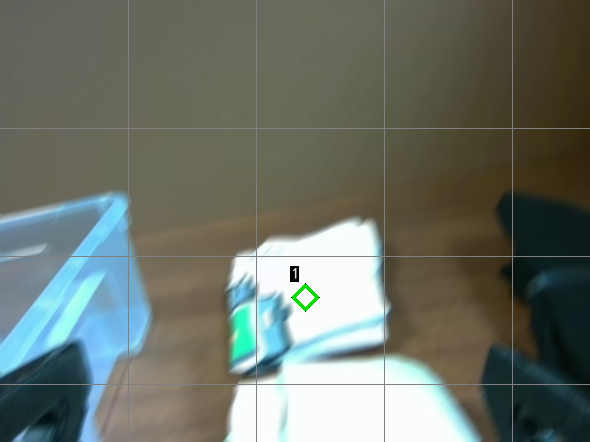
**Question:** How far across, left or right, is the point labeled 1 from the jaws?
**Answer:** 0.8cm to the right to line up with the point labeled 1.

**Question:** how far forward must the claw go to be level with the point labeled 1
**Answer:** It's 23.3cm.

